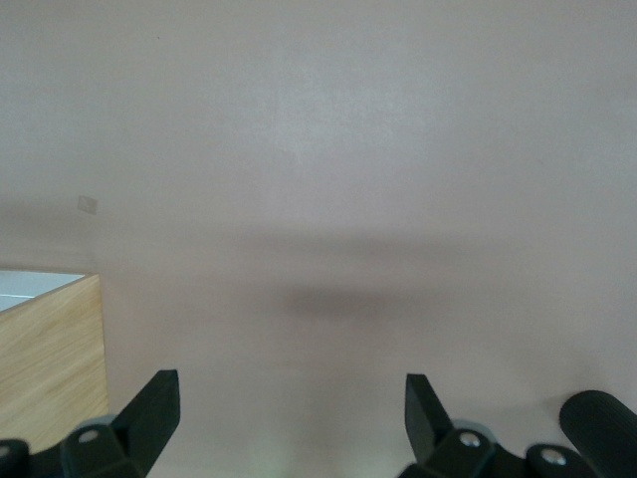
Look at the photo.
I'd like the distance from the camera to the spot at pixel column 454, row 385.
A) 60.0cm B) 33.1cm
A
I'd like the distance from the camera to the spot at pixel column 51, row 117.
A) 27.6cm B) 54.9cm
B
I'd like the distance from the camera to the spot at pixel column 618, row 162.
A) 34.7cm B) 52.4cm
B
